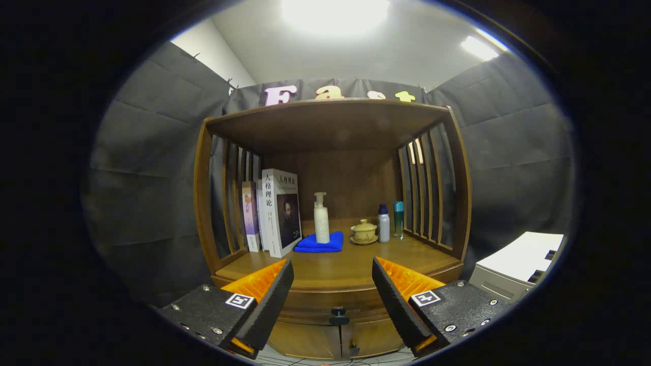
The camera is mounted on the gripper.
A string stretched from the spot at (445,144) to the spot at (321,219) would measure 1.162m.
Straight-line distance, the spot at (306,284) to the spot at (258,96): 1.360m.
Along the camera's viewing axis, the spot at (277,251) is 0.388m out.
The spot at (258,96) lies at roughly 1.057m from the camera.
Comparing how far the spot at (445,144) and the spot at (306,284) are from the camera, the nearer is the spot at (306,284).
